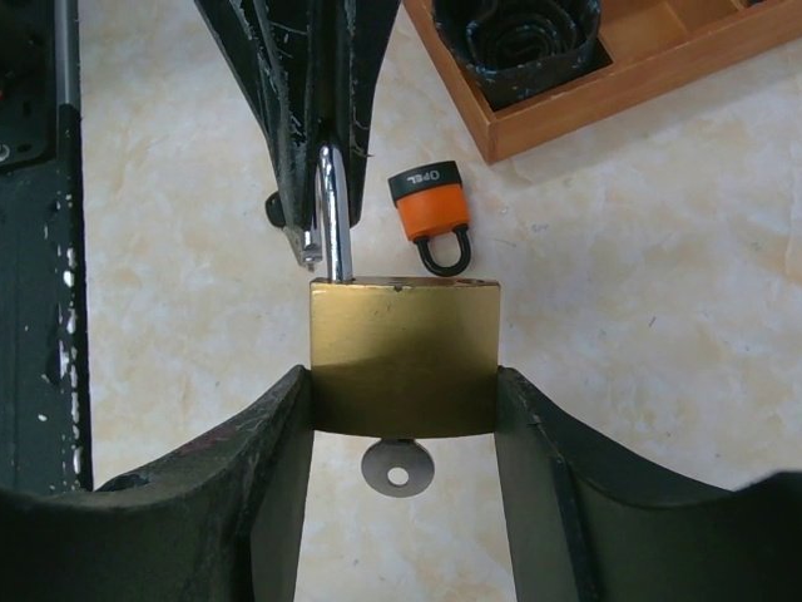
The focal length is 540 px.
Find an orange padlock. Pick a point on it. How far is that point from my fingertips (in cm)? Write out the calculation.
Where the fingertips would meet: pixel (411, 379), depth ≈ 14.9 cm
Orange padlock: pixel (427, 187), depth ≈ 34.3 cm
Ahead = object depth - fingertip depth = 34.3 - 14.9 = 19.4 cm
Right of the fingertips ≈ 0.5 cm
Down from the fingertips ≈ -9.4 cm
Distance = √(ahead² + right² + down²) = √(19.4² + 0.5² + (-9.4)²) = 21.6 cm
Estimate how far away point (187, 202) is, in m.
0.384
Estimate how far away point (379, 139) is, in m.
0.383
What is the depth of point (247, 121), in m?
0.398
